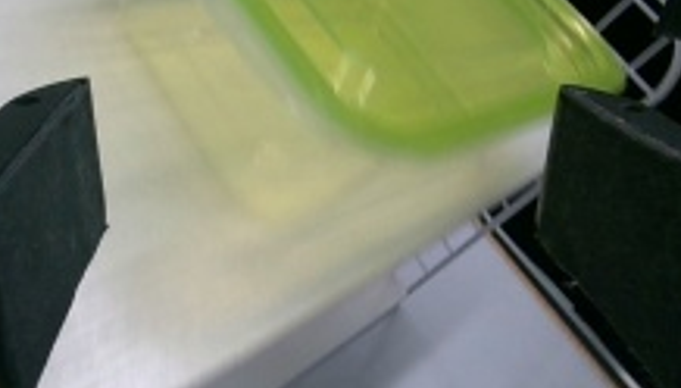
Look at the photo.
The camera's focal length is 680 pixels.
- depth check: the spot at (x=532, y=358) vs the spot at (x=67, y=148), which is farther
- The spot at (x=532, y=358)
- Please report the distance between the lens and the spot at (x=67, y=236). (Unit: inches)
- 3.6 in
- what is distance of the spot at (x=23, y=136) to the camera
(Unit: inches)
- 3.2 in
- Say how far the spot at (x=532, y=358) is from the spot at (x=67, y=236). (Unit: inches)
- 19.0 in
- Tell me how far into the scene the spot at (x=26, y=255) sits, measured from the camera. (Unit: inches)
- 3.1 in
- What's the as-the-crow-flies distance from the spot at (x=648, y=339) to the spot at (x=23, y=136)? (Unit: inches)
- 3.4 in
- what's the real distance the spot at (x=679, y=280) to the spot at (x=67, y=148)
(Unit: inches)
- 3.2 in
